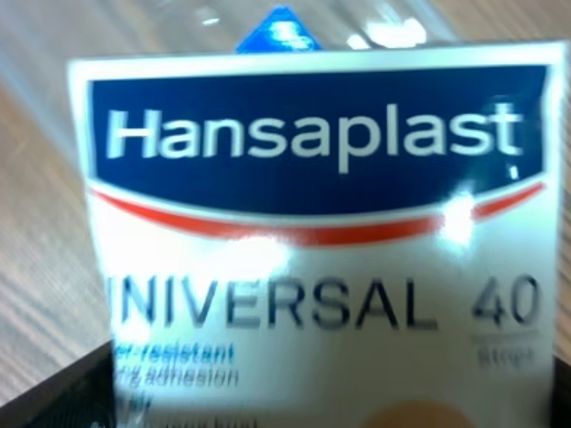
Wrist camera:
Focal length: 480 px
distance from camera to the spot at (10, 110)? I need it in millimetres. Roughly is fine.
Roughly 285 mm.

Range to the spot at (545, 16)? I need it in millimetres. Roughly is fine.
About 237 mm.

Estimate the camera's range to the spot at (60, 212). I need it in millimetres. Roughly is fine.
Around 291 mm.

What's the depth to the spot at (454, 41)? I need it in millimetres. Roughly is fine.
The camera is 245 mm from the spot at (454, 41).

Which sits in front relative to the camera, the spot at (332, 46) or the spot at (126, 409)?
The spot at (126, 409) is in front.

